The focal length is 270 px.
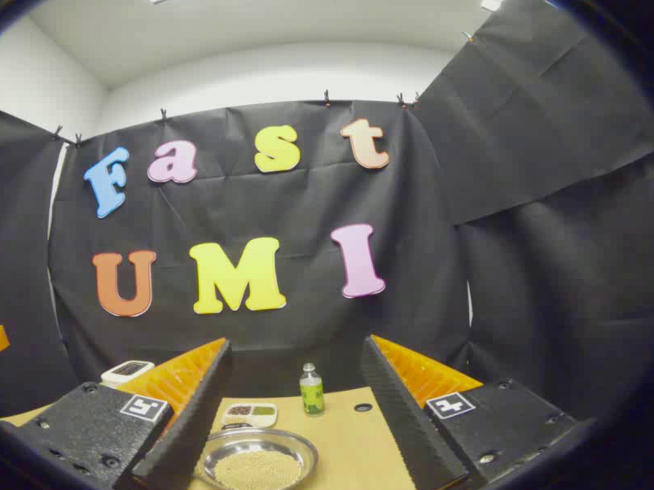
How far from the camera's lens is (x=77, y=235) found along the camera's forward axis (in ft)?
2.328

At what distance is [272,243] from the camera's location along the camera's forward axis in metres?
0.999

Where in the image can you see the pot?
[258, 461]

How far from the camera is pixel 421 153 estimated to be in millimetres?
1136

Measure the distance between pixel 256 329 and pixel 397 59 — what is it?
2896mm

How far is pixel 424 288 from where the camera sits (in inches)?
38.93

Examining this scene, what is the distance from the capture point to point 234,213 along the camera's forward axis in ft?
3.305

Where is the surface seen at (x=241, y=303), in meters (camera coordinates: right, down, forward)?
(-0.315, 0.250, 0.921)

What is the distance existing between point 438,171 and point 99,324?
1.662 m

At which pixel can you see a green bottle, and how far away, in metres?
(312, 391), 0.598 metres

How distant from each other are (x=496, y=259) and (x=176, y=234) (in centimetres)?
124.9

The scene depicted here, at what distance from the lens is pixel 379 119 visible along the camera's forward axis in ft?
3.948

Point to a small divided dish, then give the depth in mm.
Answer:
(250, 414), 605 mm

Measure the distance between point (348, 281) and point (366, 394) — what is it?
1.551 feet

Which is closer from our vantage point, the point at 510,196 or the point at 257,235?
the point at 510,196

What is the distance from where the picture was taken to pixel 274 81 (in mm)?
1733

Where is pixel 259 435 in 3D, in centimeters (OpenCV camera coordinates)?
(-15.2, 56.7, 49.5)

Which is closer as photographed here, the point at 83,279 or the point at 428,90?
the point at 83,279

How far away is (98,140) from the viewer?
2.711 feet

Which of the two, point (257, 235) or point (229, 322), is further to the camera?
point (257, 235)
